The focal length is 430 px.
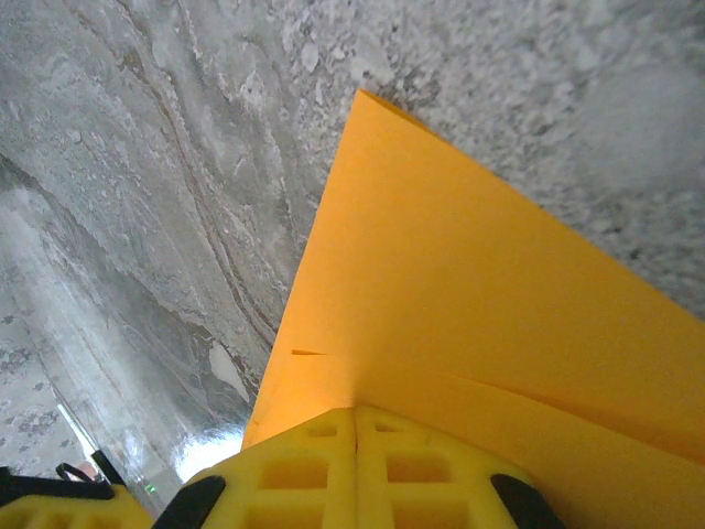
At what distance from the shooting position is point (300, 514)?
0.06 m

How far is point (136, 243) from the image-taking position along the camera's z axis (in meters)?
0.15

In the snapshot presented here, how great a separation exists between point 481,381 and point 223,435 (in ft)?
0.42

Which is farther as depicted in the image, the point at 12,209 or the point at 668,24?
the point at 12,209

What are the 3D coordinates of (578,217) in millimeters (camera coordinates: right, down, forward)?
(26, -5, 49)

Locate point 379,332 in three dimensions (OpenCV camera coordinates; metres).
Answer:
(0.005, 0.012, 0.079)

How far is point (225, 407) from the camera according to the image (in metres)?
0.15

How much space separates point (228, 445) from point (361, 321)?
0.369ft

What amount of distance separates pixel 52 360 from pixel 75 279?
0.32m

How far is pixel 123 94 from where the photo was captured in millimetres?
118

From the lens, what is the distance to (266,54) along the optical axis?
0.244 feet

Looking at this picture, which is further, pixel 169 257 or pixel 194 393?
pixel 194 393

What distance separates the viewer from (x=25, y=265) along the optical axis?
1.200 ft

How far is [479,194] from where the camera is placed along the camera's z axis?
0.187 ft

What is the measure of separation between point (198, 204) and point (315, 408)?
5.9 cm

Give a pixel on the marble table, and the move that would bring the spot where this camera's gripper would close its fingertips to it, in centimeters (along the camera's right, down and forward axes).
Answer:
(166, 165), offset (-5.2, -6.2, 2.2)

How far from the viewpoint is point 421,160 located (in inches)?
2.40

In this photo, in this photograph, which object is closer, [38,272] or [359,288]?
[359,288]
